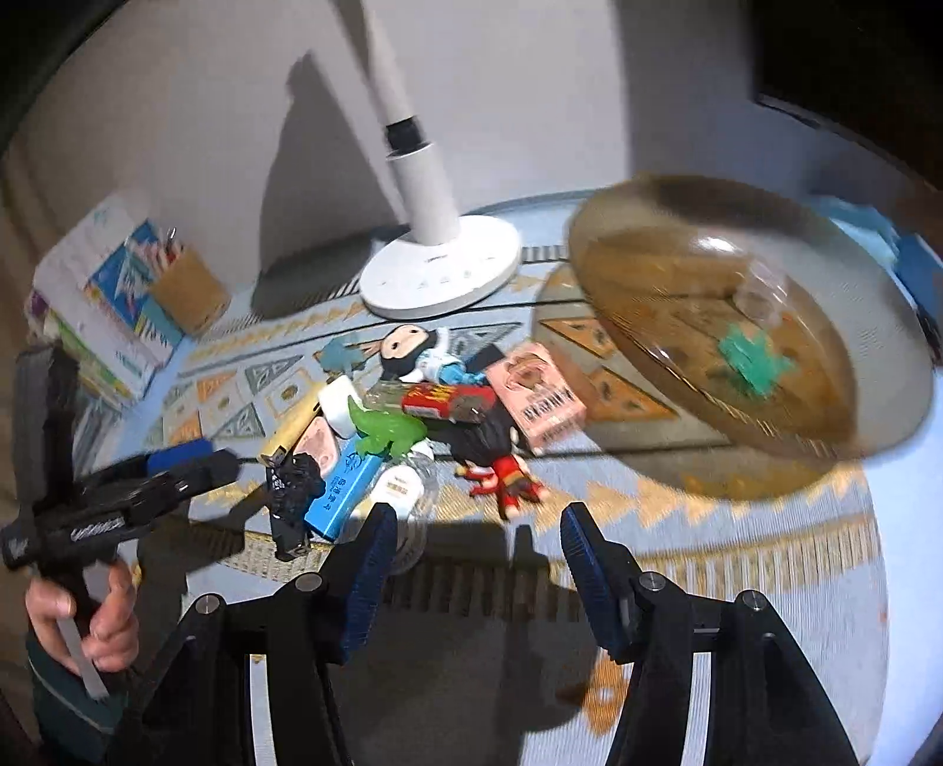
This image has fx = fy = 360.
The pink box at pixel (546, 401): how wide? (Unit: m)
0.036 m
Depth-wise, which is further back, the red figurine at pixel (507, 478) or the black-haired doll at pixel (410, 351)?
The black-haired doll
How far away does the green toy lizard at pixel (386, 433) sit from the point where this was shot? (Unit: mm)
201 mm
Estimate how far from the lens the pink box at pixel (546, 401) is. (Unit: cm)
19.3 cm
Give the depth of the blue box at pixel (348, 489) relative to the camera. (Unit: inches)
7.9 in
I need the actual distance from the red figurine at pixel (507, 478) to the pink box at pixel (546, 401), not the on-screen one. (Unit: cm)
4.7 cm
